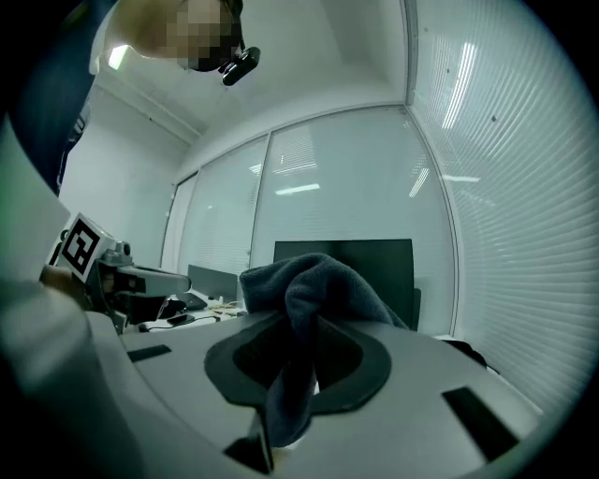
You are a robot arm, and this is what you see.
Question: Is point <311, 301> in front of point <335, 148>, as seen from the camera? Write 1 for yes and 0 for no.
Answer: 1

Question: Less than 100 centimetres between the lens and point <379, 237>? Write 1 for yes and 0 for no.
Answer: 1

Question: Estimate the camera's range to point <331, 145>. Round it. Say it as you would aloud.
Answer: Ninety-four centimetres

Question: Distance of point <368, 209> from the lens? Round it. Say it as you would aloud.
Answer: Seventy-five centimetres

Question: What distance separates point <223, 129> from the camera? Round it. Say it as you would aloud.
Answer: One hundred seventy-nine centimetres

Question: What depth does the camera see point <252, 122> at? Round it. Say it as you would aloud.
Answer: One hundred forty-five centimetres

